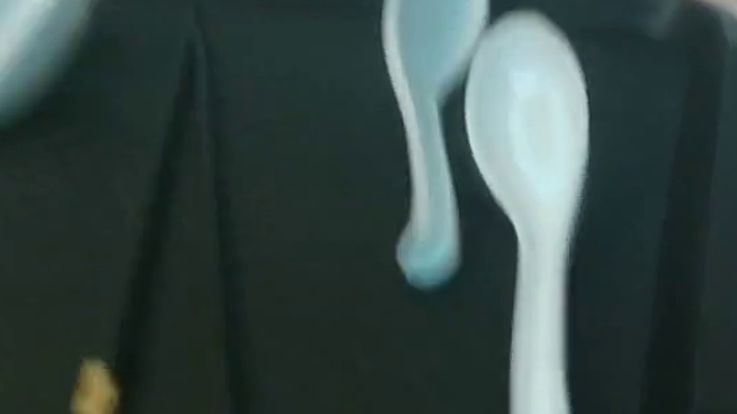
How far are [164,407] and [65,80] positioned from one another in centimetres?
17.1

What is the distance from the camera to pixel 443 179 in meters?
0.392

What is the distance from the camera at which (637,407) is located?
0.318 meters

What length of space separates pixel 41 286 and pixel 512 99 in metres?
0.157

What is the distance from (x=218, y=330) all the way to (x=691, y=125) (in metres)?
0.167

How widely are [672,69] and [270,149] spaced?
148 mm

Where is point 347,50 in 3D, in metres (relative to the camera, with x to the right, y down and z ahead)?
(-0.007, -0.058, 0.466)

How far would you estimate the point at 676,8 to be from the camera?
1.493ft

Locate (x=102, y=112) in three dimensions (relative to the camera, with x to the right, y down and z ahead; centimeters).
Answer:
(-9.2, -3.2, 44.2)

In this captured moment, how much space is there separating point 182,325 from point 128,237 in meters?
0.046

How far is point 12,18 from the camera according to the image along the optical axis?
0.464m

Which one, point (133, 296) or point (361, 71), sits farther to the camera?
point (361, 71)

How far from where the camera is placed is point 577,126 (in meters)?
0.385

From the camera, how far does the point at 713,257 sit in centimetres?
31.6

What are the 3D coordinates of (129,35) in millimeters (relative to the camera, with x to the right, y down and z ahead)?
(-89, -64, 481)

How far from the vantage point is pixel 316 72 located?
45.5cm

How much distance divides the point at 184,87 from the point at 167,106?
0.013m

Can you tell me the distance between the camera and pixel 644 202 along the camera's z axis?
387 mm

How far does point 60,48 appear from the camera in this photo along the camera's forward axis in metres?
0.443

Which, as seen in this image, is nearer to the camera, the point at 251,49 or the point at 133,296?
the point at 133,296
